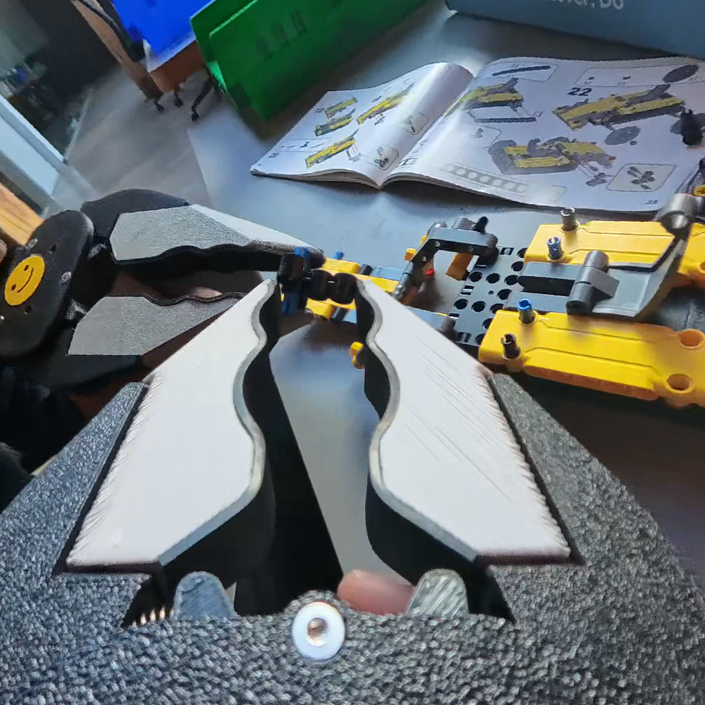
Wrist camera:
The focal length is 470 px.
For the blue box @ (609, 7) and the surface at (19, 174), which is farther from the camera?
surface at (19, 174)

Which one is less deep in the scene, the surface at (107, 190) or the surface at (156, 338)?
surface at (156, 338)

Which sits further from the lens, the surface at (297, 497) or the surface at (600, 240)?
surface at (297, 497)

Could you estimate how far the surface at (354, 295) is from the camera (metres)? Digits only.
0.145

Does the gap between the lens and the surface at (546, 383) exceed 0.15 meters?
Yes.

